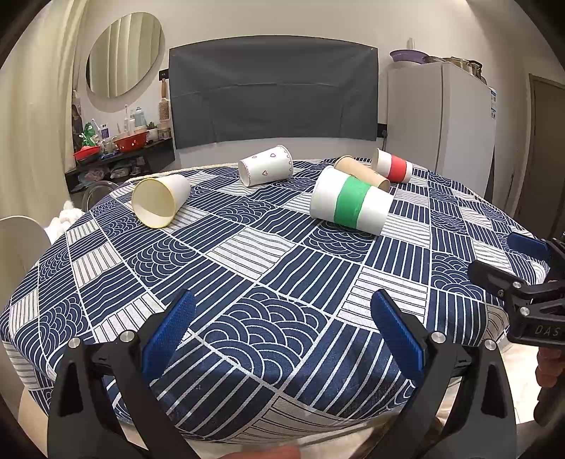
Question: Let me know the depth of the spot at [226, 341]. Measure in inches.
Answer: 5.4in

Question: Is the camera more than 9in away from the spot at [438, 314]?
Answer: No

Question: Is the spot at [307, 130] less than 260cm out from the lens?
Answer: Yes

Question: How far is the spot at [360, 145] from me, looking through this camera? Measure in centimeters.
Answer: 114.9cm

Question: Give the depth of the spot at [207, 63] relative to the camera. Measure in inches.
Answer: 32.9in

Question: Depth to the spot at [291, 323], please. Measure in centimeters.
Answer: 15.1cm

